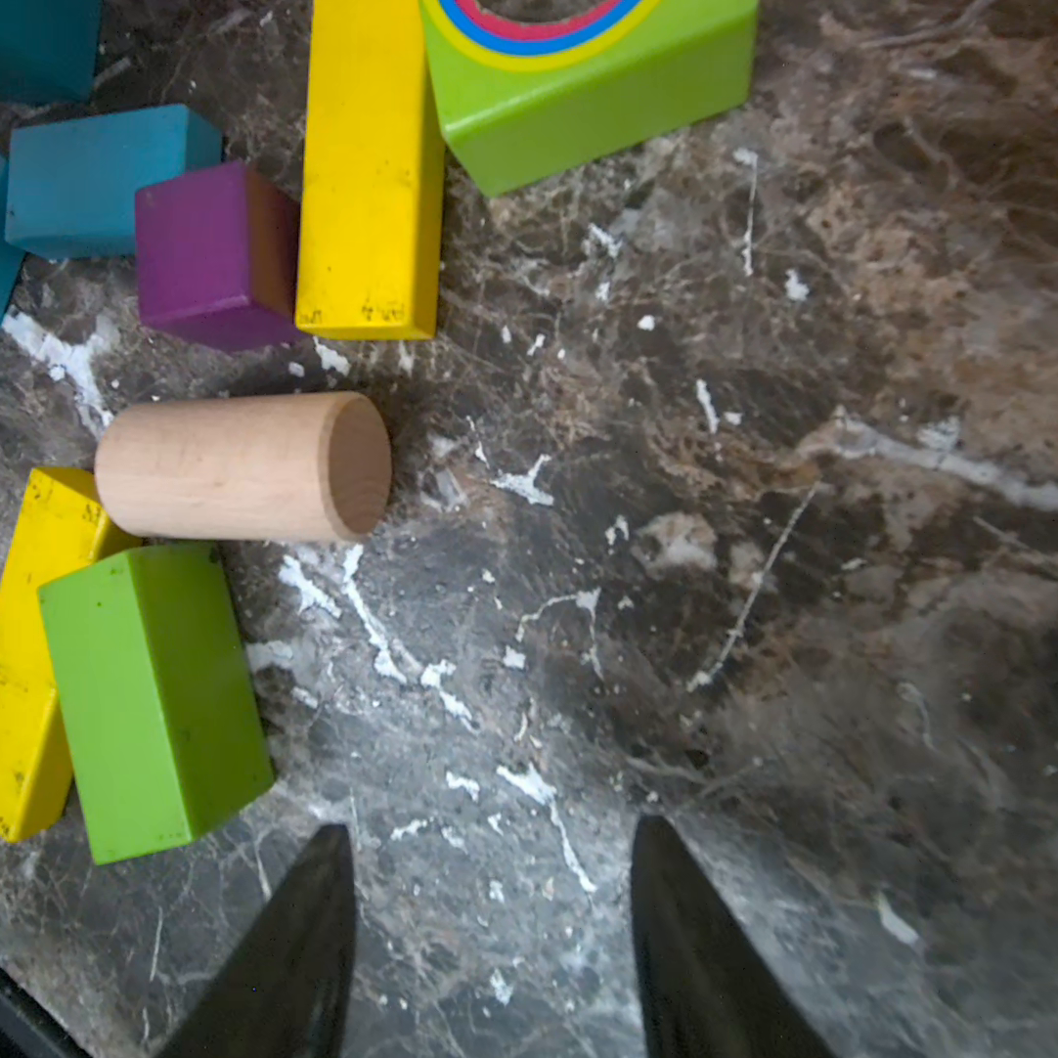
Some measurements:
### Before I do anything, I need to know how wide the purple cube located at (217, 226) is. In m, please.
My estimate is 0.034 m.

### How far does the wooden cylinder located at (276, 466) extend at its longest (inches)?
Probably 2.6 in.

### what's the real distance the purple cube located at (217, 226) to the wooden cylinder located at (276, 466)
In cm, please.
Approximately 5.0 cm.

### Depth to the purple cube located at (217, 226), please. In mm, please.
Roughly 139 mm from the viewpoint.

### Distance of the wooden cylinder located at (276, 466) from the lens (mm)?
The wooden cylinder located at (276, 466) sits about 133 mm away.

